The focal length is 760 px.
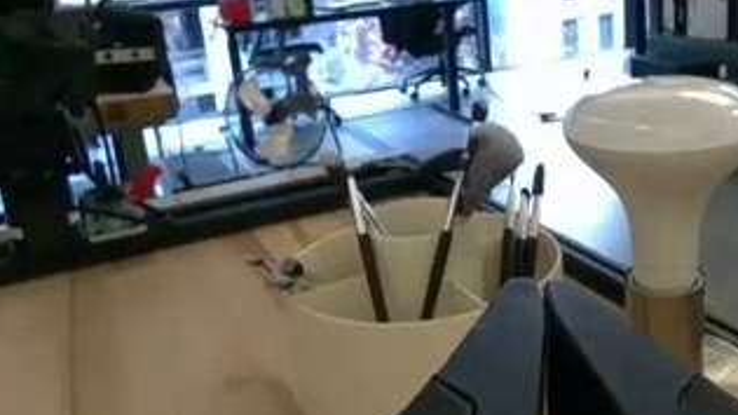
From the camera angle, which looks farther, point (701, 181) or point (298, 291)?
point (298, 291)

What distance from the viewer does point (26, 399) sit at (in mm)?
508

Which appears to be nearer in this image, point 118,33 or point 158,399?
point 158,399

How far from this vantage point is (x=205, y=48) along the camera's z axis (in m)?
4.21

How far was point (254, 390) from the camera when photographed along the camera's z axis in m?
0.48

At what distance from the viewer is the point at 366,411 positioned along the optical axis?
14.55 inches

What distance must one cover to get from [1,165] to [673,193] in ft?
1.89

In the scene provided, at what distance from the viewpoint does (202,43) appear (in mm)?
4204

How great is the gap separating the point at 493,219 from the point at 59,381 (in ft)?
1.01

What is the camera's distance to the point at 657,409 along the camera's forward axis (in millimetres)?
66

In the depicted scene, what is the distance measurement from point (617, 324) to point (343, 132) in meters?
4.18

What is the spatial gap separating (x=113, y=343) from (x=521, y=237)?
31.3cm

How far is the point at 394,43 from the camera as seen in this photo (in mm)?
4619

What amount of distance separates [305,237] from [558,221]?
7.310 ft

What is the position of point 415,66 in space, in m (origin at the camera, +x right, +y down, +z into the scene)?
(0.306, -0.882, 4.760)

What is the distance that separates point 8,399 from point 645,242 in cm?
40.2

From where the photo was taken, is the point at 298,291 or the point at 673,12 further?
the point at 673,12

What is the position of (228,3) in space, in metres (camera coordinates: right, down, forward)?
(-0.686, -1.022, 3.915)

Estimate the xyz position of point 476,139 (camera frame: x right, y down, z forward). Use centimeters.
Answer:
(5.4, -3.4, 37.3)

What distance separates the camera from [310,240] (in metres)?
0.72

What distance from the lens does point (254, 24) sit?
3899 mm

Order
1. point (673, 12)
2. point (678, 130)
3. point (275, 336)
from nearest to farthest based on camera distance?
point (678, 130) → point (275, 336) → point (673, 12)

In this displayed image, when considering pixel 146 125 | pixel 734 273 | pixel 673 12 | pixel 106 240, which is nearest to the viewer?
pixel 106 240
